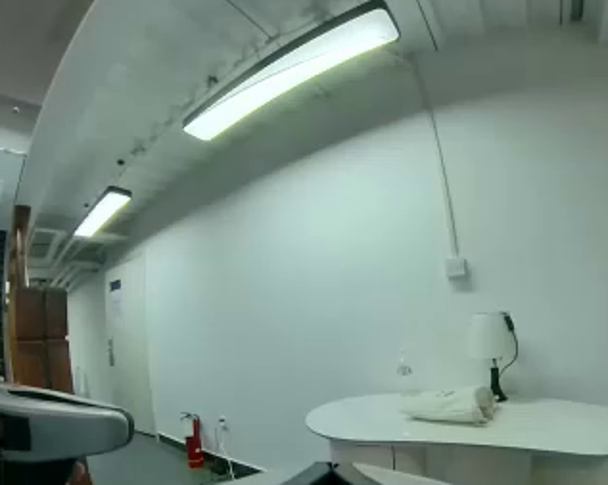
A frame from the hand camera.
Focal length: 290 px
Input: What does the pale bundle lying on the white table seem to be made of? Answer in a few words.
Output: Some kind of fabric.
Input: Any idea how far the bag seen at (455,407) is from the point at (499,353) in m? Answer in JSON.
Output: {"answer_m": 0.29}
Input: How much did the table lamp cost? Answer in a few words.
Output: Can't tell from the photo.
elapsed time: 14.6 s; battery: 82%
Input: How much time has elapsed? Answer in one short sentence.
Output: The elapsed time is 14.6 s.
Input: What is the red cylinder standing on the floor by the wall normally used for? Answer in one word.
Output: Firefighting
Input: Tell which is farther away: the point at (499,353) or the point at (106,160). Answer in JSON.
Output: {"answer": "point at (106,160)"}
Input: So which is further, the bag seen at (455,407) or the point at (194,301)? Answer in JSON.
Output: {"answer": "point at (194,301)"}
